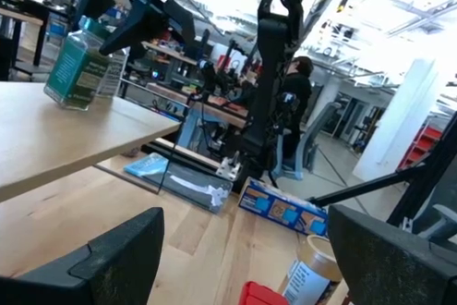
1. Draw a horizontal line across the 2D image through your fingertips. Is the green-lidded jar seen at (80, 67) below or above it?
In the 2D image, the green-lidded jar seen at (80, 67) is above the fingertips.
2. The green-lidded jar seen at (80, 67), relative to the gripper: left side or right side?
Left, no doubt.
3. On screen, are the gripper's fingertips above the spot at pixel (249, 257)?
Yes.
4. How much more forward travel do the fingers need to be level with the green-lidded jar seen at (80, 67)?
The green-lidded jar seen at (80, 67) is 27.4 cm ahead.
